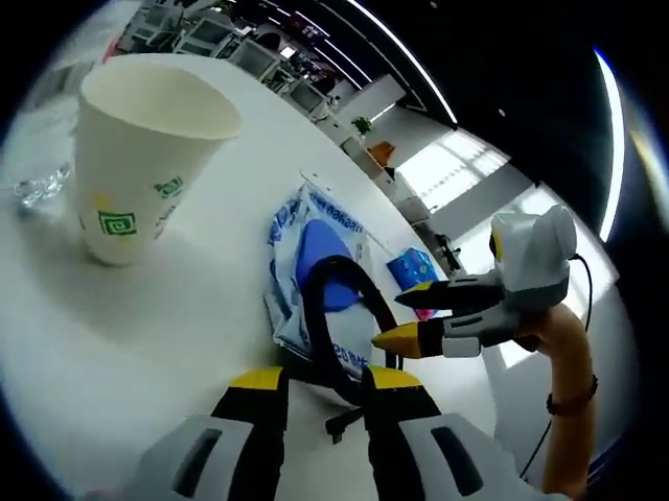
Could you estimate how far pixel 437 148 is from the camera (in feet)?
12.216

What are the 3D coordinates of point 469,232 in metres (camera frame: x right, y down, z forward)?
(1.821, -0.423, 2.535)

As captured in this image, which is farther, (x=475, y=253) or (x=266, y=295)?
(x=475, y=253)

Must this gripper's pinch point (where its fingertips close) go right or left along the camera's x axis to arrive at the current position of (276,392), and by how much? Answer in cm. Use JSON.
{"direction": "left", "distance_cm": 2.0}

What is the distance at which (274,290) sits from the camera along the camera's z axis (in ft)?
0.483

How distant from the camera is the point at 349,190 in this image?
49.3cm

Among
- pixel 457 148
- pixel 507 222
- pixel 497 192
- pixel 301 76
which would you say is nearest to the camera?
pixel 507 222

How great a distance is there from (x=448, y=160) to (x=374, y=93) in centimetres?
296.7

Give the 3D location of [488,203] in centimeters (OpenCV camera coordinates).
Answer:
(219.0, -85.9, 247.9)

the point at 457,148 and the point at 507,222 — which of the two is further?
the point at 457,148

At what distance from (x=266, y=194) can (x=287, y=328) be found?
15.3 centimetres

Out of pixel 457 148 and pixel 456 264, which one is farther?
pixel 457 148

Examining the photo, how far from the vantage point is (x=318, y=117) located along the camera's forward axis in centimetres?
254.0

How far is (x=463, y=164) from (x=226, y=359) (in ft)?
13.843

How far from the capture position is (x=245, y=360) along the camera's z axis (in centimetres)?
10.9

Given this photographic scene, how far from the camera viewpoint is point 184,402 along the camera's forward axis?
0.228 ft

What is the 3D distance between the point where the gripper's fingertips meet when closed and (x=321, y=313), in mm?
22

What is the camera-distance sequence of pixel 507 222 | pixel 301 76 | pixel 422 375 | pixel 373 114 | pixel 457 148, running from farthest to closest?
pixel 373 114 → pixel 457 148 → pixel 301 76 → pixel 422 375 → pixel 507 222

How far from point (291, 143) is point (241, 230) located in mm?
291

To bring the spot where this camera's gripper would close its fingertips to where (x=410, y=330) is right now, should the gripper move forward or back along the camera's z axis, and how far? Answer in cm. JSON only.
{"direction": "forward", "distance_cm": 5.3}

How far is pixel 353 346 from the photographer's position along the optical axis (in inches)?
6.74

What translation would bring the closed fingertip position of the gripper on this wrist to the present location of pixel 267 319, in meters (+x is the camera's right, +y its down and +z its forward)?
(-0.041, -0.014, 0.014)

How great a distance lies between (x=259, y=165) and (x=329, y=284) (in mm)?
168

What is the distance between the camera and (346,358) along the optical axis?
0.148m

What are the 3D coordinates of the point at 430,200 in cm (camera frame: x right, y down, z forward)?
(159.5, -103.7, 330.3)

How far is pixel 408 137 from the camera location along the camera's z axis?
4.352 meters

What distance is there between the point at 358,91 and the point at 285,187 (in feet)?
20.363
